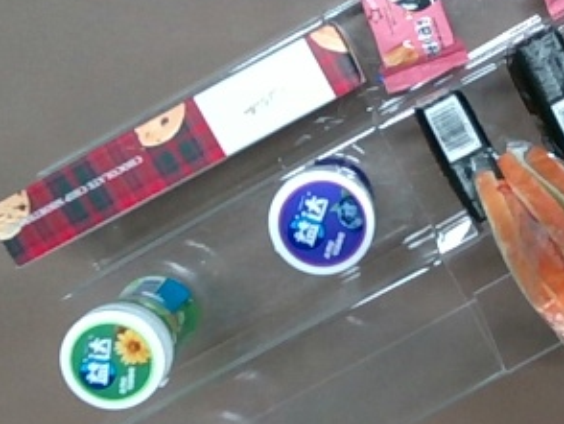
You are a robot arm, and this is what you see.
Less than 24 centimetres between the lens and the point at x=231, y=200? no
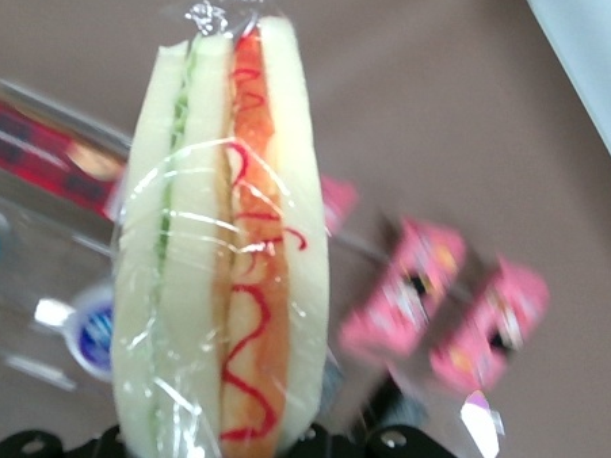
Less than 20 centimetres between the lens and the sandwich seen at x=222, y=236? yes
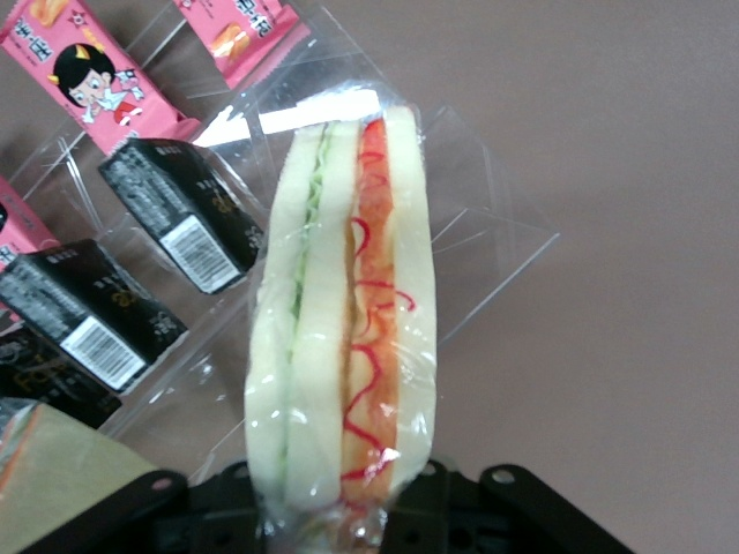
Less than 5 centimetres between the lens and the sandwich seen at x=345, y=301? no
